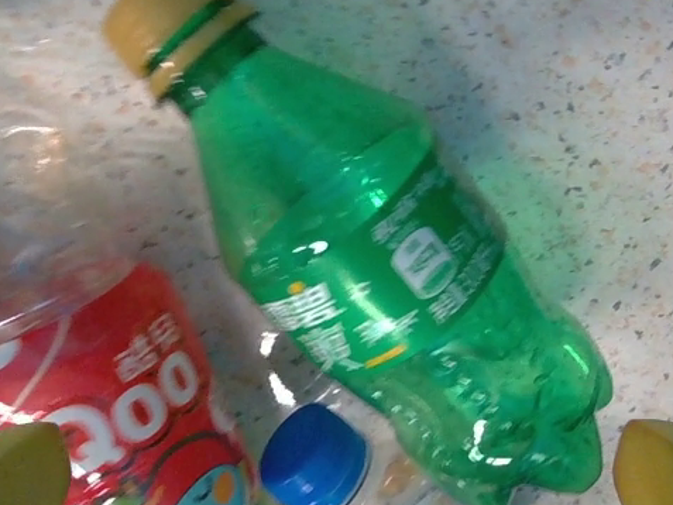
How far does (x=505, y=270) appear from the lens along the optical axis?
0.429 feet

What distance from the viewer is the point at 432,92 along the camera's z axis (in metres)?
0.161

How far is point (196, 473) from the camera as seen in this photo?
0.465ft

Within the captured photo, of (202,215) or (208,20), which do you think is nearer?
(208,20)

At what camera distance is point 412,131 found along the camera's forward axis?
119 millimetres

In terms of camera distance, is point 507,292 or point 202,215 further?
point 202,215

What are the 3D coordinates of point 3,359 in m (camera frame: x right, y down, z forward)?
(-0.073, 0.023, 0.120)

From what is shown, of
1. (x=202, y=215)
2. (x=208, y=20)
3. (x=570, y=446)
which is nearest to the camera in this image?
(x=208, y=20)

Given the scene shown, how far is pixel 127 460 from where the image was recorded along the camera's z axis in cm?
13.0

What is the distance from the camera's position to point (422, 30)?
0.506 feet

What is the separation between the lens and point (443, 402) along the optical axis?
0.437 feet

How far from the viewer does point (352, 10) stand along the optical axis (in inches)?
5.95

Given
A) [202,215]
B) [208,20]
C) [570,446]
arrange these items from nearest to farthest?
[208,20], [570,446], [202,215]

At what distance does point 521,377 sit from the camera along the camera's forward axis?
13.5cm

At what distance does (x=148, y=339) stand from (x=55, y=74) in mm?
80

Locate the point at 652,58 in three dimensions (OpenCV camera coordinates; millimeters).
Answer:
(94, -58, 162)

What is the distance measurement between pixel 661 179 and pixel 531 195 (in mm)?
43

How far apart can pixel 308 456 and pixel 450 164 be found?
91 millimetres

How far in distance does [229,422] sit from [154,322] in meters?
0.040

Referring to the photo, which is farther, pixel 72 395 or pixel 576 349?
pixel 576 349

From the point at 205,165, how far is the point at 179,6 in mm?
34

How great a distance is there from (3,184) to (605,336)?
203 millimetres

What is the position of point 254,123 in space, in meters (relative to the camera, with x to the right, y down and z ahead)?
(-0.018, -0.028, 0.119)
